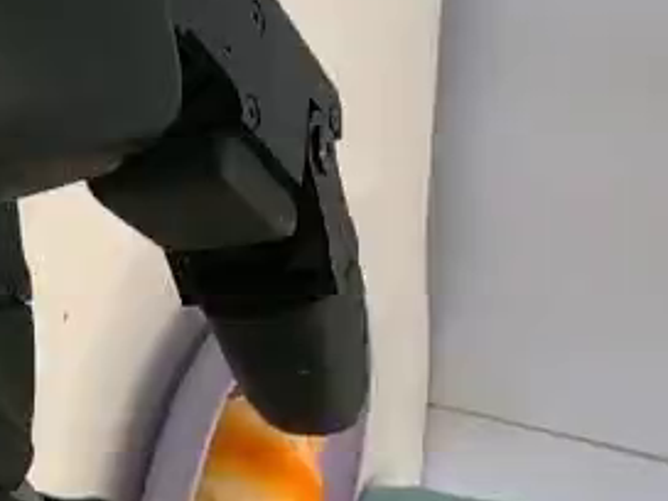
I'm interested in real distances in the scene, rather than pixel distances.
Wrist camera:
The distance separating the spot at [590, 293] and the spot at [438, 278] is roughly 0.104 m.
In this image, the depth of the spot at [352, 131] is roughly 0.489 m.
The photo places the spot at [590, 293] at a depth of 0.666 m.
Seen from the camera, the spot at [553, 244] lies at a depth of 0.665 m.
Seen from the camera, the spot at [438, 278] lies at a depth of 0.711 m.
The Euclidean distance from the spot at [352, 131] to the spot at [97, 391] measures 0.237 m.
